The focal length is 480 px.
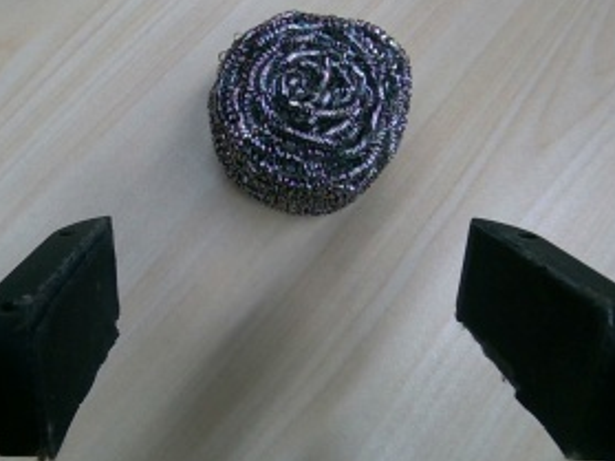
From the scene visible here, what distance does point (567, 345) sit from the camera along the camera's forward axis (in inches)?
3.05

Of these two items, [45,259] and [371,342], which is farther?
[371,342]

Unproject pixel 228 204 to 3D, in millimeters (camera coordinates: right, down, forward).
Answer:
(-27, -9, 159)

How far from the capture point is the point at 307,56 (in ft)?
0.433

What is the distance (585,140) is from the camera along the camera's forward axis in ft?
0.604

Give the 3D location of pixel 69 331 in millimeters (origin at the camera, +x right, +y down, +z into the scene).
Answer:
(-37, 16, 71)

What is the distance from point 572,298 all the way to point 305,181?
0.233ft

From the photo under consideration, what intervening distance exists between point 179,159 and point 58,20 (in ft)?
0.237

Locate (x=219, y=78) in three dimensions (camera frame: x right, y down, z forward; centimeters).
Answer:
(-2.5, -4.4, 13.4)

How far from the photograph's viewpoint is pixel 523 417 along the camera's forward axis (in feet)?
0.519

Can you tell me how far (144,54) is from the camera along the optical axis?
6.57 inches

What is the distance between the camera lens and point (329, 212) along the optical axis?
0.154m

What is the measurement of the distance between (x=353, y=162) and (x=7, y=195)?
0.373 feet

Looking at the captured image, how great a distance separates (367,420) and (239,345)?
0.045m

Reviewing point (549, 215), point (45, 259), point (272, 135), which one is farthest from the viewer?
point (549, 215)

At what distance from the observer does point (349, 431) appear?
149 millimetres

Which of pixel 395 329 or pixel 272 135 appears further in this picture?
pixel 395 329

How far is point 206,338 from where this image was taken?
0.148 m

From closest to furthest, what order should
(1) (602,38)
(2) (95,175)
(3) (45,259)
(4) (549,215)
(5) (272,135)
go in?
(3) (45,259), (5) (272,135), (2) (95,175), (4) (549,215), (1) (602,38)

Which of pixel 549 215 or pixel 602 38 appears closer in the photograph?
pixel 549 215

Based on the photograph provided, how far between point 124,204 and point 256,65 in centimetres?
6.4

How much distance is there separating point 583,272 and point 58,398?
3.27 inches

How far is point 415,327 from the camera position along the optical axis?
6.27 inches
